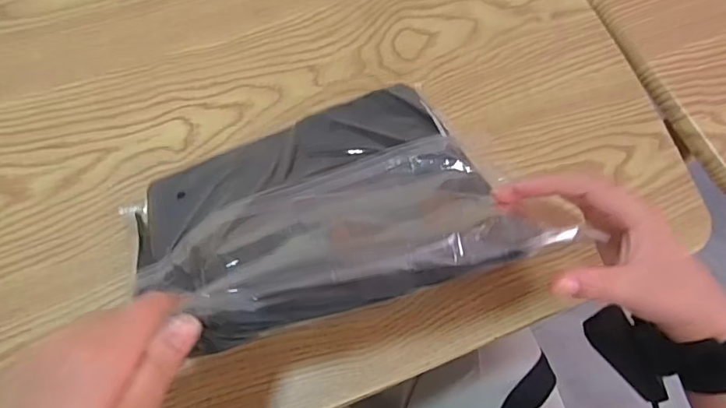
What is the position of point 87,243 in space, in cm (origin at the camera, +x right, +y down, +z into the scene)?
(-22.7, 3.2, 40.6)

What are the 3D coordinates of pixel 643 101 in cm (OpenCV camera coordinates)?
(26.3, -9.6, 46.2)

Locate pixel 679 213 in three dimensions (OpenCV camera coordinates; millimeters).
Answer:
(268, 8, 418)

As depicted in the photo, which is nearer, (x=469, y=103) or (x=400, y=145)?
(x=400, y=145)

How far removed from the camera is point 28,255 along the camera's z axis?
40.3 centimetres

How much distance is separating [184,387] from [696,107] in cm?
50.7

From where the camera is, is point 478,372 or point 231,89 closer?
point 231,89

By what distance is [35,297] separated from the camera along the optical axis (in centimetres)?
39.2

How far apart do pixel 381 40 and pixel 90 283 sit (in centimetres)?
33.9

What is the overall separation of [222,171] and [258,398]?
0.578 ft

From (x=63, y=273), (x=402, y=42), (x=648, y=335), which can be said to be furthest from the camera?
(x=402, y=42)

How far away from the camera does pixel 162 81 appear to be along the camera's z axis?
464 millimetres

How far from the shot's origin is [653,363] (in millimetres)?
340

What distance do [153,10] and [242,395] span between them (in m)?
0.378

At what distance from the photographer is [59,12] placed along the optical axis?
49.1cm

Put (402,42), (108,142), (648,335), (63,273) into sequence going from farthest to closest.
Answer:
(402,42) > (108,142) > (63,273) > (648,335)

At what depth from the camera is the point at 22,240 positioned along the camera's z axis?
1.331 ft

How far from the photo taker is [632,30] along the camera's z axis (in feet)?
1.610

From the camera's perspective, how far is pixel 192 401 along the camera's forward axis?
0.367 metres

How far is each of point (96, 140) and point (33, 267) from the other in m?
0.119

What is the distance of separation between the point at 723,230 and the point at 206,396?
127.5 centimetres

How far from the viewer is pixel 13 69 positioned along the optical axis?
468 mm

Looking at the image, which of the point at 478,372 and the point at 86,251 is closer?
the point at 86,251
